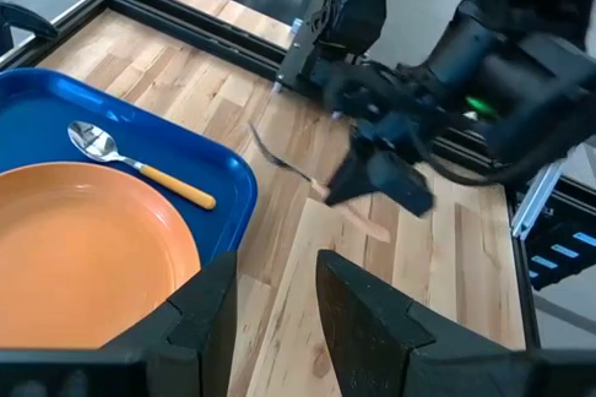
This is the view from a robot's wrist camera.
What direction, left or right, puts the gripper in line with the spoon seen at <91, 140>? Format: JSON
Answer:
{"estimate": "left"}
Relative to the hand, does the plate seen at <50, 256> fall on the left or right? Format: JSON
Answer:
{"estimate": "left"}
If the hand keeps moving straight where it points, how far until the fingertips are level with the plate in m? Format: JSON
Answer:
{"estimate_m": 0.250}
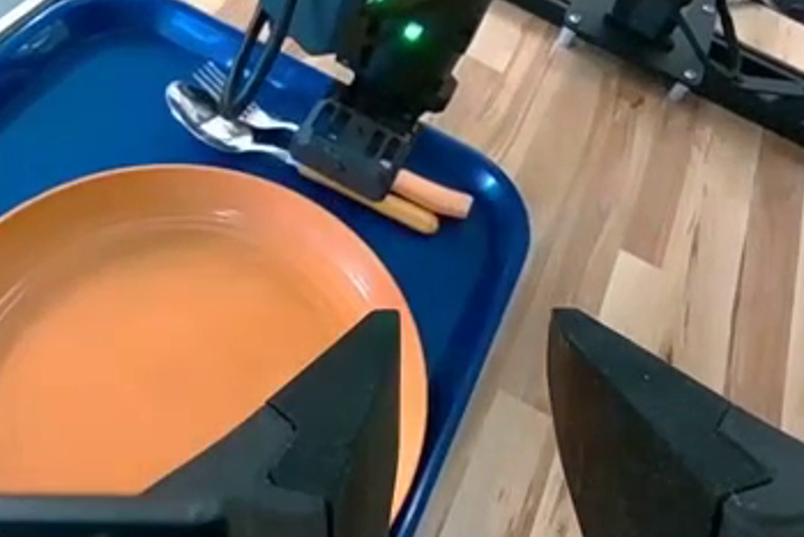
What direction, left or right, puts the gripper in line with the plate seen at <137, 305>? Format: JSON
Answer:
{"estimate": "left"}
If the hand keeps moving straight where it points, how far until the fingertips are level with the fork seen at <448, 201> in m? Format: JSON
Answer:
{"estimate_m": 0.368}
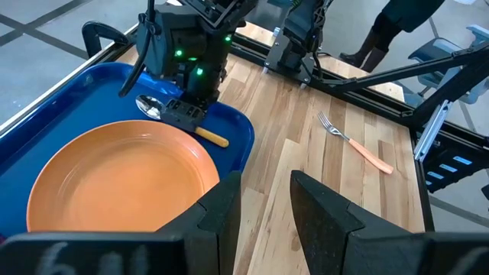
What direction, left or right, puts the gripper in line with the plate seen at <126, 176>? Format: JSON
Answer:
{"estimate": "left"}
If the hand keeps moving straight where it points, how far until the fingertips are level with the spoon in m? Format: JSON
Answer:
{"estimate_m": 0.369}
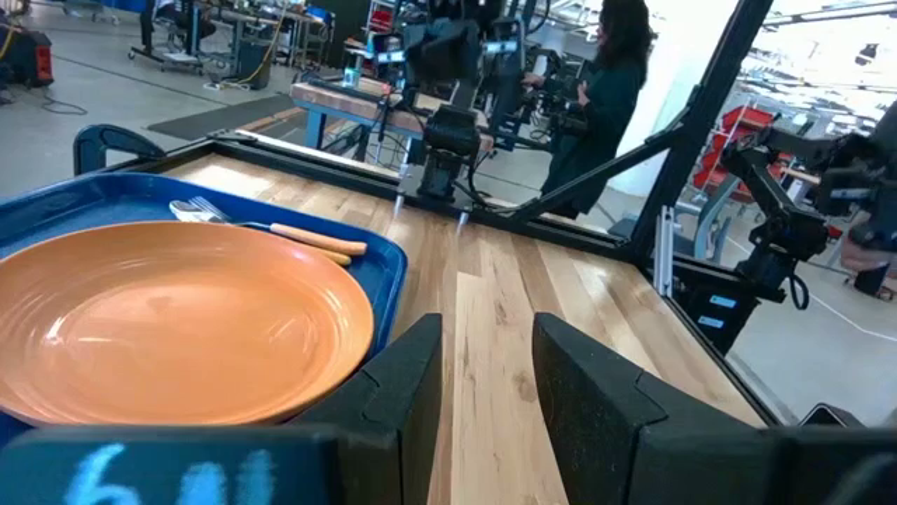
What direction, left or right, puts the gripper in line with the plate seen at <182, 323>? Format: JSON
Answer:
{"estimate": "left"}
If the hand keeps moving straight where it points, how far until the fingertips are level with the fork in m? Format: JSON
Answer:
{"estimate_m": 0.394}
